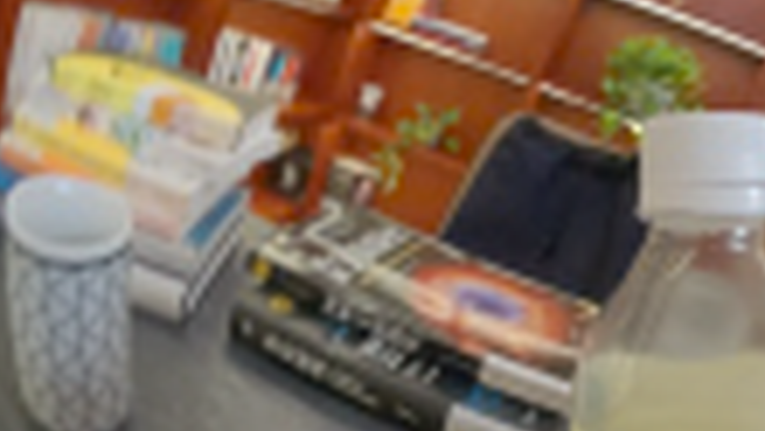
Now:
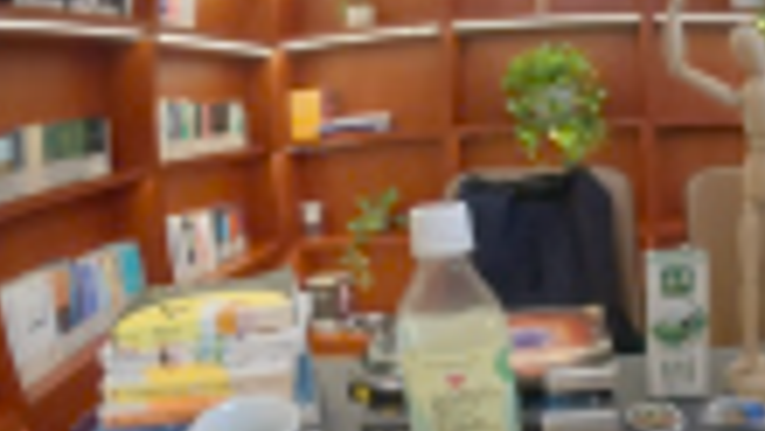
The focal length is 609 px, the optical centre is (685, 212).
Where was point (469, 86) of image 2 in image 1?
[574, 47]
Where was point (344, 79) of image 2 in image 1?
out of view
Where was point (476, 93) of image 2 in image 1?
[578, 57]
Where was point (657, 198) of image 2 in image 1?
hidden
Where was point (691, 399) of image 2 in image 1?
out of view
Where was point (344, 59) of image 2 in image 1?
out of view
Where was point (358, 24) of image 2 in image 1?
out of view
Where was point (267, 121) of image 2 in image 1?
out of view
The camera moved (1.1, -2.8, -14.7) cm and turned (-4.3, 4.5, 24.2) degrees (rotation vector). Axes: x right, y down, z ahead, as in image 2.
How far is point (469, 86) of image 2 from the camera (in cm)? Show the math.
In image 1: (574, 47)
Lens distortion: too large to triangulate
Depth by eye: about 240.8 cm
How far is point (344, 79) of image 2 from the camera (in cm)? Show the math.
In image 1: out of view, so can't triangulate
Depth by eye: about 231.9 cm
